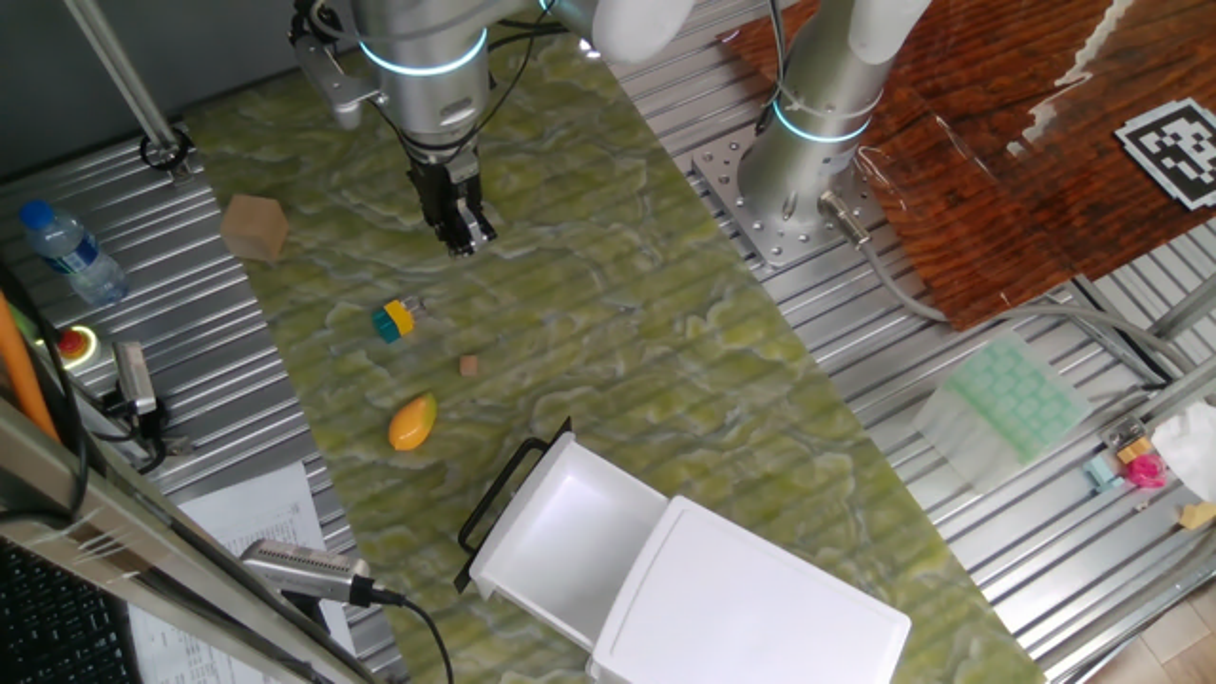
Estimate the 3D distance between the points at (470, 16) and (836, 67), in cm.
48.7
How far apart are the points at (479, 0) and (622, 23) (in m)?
0.121
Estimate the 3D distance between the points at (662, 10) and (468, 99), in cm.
18.4
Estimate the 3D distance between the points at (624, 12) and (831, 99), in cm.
48.3
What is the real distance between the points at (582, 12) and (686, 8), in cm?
8.3
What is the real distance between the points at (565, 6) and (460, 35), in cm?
8.4
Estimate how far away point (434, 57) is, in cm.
66.5
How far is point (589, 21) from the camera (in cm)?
63.0
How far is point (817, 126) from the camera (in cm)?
106.5
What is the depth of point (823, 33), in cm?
96.3
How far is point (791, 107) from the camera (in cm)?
106.8
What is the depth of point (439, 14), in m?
0.632
